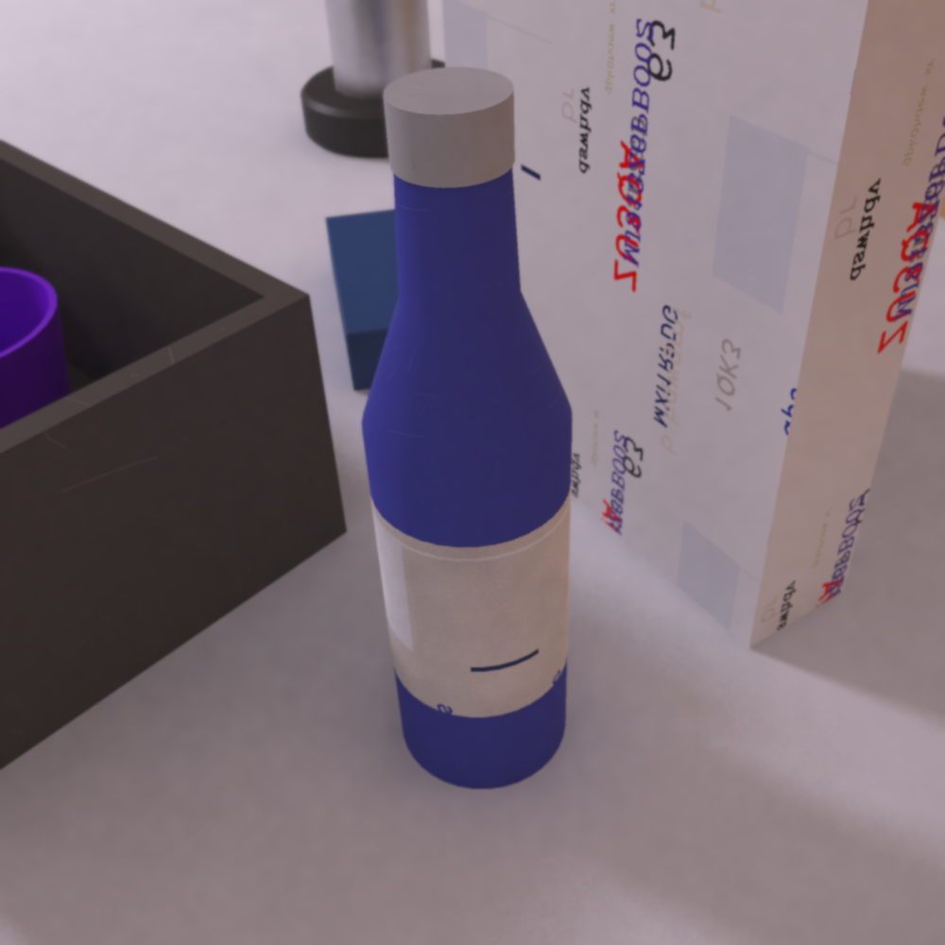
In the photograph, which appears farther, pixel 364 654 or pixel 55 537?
pixel 364 654

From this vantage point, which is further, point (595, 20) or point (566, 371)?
point (566, 371)

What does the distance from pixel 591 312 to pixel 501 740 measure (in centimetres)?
16.8

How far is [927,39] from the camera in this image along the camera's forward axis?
0.921 ft

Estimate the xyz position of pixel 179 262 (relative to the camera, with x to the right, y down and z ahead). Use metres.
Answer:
(-0.119, -0.085, 0.432)

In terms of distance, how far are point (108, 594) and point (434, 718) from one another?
0.129 metres

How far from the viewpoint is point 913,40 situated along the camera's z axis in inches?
10.93

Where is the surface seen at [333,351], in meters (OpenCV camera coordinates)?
(-0.077, -0.067, 0.587)

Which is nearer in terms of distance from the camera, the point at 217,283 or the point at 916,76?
the point at 916,76

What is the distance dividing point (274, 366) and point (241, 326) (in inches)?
0.91

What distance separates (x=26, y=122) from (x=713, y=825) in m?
0.790

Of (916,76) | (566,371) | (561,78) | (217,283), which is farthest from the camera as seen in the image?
(566,371)

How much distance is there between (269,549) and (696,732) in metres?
0.184

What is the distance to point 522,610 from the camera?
1.040 feet

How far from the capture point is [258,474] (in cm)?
41.7

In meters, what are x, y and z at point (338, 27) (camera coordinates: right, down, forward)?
(-0.095, -0.315, 0.758)

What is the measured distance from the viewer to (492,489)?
283 millimetres

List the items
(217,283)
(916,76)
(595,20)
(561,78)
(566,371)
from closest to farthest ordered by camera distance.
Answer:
(916,76) → (595,20) → (561,78) → (217,283) → (566,371)

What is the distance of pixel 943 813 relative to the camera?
1.163ft

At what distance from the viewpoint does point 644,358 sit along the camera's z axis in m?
0.397

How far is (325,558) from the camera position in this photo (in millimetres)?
461

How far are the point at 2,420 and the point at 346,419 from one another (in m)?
0.162

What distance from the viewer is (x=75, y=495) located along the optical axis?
35.7 centimetres
